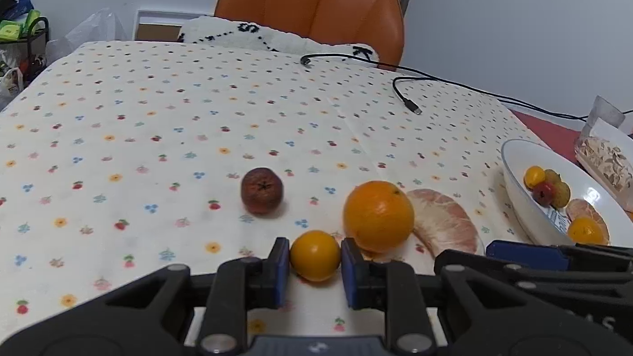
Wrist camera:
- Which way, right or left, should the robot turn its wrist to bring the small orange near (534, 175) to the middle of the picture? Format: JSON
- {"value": "right"}
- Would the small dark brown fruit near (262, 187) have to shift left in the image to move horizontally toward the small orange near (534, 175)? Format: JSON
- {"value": "no"}
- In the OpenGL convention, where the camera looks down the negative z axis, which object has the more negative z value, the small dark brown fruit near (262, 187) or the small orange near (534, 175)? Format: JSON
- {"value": "the small orange"}
